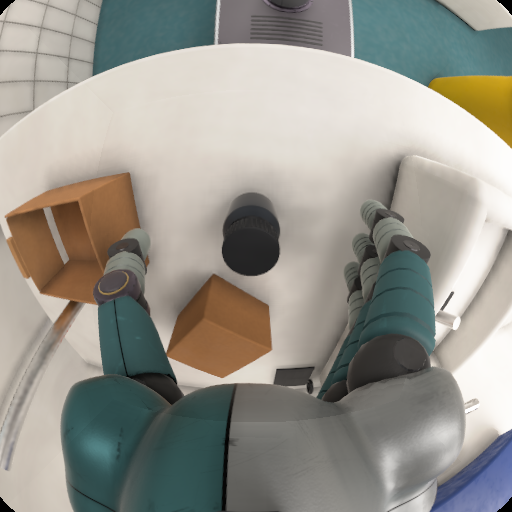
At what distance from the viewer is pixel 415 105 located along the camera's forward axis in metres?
0.169

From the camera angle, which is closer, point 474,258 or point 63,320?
point 63,320

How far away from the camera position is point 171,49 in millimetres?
640

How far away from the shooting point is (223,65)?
16.1 cm

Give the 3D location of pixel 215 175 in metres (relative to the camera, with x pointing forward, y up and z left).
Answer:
(0.232, 0.094, 0.047)

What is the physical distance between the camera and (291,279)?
318 millimetres

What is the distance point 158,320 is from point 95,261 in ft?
0.547

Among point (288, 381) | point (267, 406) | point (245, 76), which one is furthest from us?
point (288, 381)

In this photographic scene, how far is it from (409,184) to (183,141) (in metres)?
0.268

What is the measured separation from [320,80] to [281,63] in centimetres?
4.7

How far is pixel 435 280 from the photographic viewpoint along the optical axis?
16.0 centimetres

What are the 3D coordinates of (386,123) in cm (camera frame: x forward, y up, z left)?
(19.0, 16.3, -16.0)

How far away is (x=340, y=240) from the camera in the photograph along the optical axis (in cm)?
28.1

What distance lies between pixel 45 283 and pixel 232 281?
1.066 feet

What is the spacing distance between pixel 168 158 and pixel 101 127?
112mm

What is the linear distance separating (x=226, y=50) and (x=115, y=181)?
0.630 ft

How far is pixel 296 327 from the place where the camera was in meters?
0.383

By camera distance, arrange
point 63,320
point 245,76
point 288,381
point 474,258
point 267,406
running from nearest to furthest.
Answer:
point 267,406
point 245,76
point 63,320
point 474,258
point 288,381

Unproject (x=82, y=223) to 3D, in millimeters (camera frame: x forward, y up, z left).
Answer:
(253, 51, 274)

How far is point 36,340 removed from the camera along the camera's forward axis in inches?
21.68

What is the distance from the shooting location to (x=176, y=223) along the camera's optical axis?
26.5cm

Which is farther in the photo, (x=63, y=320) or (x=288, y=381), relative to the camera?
(x=288, y=381)

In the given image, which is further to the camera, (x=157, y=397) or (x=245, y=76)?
(x=245, y=76)
